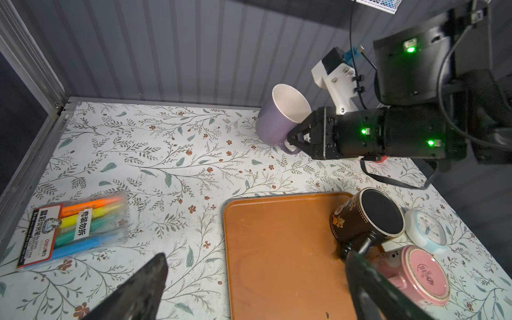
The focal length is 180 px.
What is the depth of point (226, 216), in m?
0.399
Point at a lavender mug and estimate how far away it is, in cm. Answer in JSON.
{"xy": [271, 130], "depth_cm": 33.7}
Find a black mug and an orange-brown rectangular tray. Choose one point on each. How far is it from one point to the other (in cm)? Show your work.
Black mug: pixel (367, 220), depth ≈ 35.1 cm
Orange-brown rectangular tray: pixel (287, 279), depth ≈ 35.8 cm
Difference across the image ≈ 19.1 cm
Depth difference = 35.8 - 35.1 = 0.7 cm
Distance = √(difference across the image² + depth difference²) = √(19.1² + 0.7²) = 19.1 cm
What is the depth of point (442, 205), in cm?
59.3
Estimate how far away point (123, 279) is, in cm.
30.2
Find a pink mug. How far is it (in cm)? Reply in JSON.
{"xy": [408, 266], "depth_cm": 30.8}
